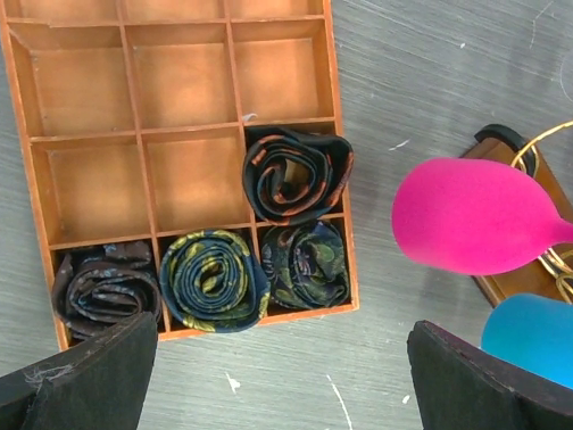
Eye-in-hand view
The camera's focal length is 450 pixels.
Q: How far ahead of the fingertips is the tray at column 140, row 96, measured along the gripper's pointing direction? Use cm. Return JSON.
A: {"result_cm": 29.2}
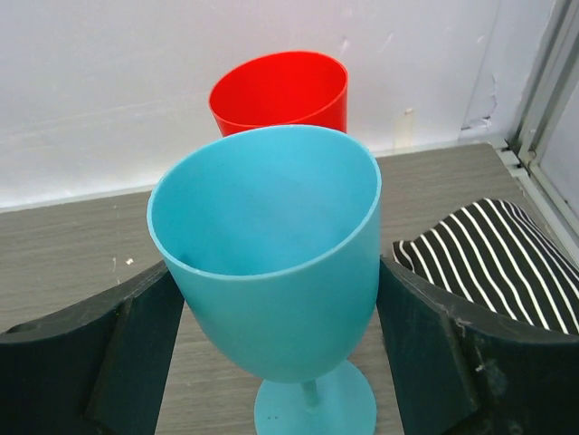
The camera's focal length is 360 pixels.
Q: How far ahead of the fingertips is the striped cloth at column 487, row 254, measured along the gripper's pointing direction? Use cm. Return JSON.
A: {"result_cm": 6.3}
